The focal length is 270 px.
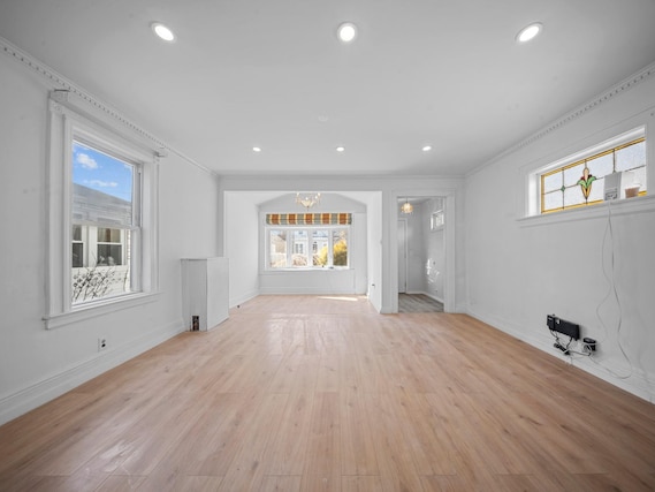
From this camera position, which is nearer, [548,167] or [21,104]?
[21,104]

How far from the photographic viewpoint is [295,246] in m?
7.90

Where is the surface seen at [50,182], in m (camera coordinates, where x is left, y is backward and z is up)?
(2.17, -2.21, 0.50)

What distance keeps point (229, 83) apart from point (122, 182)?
1.87m

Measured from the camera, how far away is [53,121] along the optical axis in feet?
7.40

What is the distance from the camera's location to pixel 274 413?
1966 millimetres

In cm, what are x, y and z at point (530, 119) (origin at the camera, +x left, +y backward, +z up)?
(-222, -289, 138)

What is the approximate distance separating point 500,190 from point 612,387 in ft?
8.85

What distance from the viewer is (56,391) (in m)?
2.24

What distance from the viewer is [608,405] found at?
1.97m

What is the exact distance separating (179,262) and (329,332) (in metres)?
2.40

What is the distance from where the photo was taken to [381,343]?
3407mm

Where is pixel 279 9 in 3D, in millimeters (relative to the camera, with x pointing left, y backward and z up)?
(280, -1616, 1393)

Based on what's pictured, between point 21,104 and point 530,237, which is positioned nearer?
point 21,104

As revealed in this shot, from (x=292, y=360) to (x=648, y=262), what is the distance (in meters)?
3.21

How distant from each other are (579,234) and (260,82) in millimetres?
3343

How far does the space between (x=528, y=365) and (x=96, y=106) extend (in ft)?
16.1

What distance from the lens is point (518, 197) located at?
3557 mm

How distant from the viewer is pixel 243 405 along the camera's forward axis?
6.84 feet

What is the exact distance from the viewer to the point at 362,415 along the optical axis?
1910 mm

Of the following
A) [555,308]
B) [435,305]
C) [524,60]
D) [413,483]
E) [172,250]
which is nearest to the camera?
[413,483]

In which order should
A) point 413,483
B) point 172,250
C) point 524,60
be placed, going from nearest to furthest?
point 413,483
point 524,60
point 172,250

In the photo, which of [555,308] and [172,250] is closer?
[555,308]
